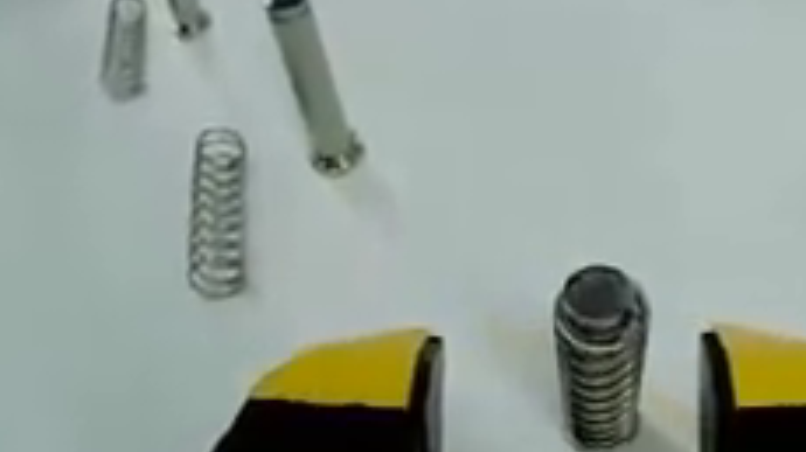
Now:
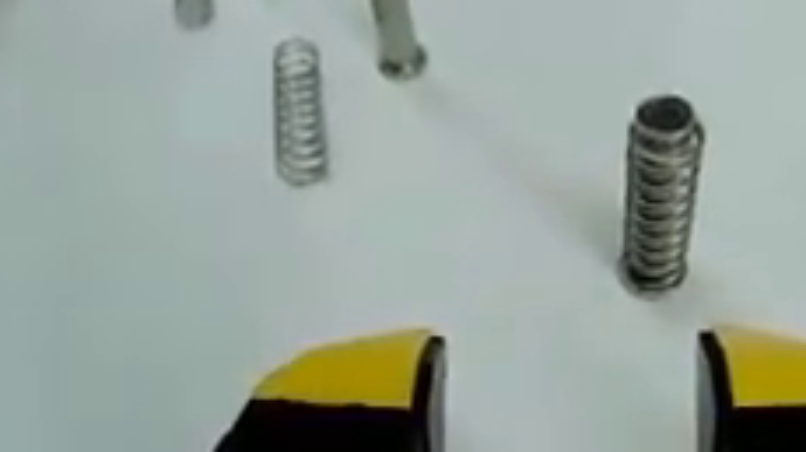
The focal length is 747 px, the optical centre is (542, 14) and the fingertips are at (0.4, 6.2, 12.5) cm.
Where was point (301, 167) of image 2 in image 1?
[218, 277]
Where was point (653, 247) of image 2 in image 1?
[596, 412]
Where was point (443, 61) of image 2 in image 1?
[379, 152]
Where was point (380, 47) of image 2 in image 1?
[311, 140]
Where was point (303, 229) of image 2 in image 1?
[219, 348]
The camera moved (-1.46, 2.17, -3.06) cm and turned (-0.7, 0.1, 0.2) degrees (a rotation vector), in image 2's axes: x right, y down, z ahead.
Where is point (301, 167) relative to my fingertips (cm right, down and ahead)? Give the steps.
Match in image 1: (218, 277)
Lens distortion: too large to triangulate
Depth by eye ≈ 21.0 cm
Right of the camera ≈ -7.1 cm
Down from the camera ≈ 4.5 cm
Offset = (right, down, depth) - fingertips = (-7.1, 4.5, 21.0) - (0.4, 6.2, 12.5) = (-7.5, -1.7, 8.5) cm
Between the fingers? no
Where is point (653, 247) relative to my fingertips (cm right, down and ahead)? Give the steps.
Match in image 1: (596, 412)
Lens distortion: too large to triangulate
Depth by eye ≈ 16.5 cm
Right of the camera ≈ 2.6 cm
Down from the camera ≈ 5.4 cm
Offset = (right, down, depth) - fingertips = (2.6, 5.4, 16.5) - (0.4, 6.2, 12.5) = (2.2, -0.8, 4.0) cm
Between the fingers? no
